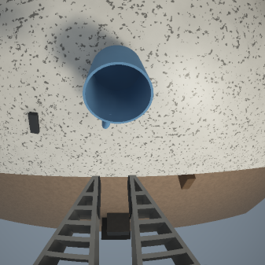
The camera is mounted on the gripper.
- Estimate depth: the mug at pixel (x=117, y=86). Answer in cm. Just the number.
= 28.7
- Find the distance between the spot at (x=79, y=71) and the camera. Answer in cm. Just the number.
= 26.4
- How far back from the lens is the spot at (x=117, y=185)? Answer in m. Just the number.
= 2.215
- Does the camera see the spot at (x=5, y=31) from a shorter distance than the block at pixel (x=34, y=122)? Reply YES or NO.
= YES
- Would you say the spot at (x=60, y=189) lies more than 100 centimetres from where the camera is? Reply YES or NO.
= YES
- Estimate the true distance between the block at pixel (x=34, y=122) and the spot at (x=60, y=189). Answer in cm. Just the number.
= 230.5
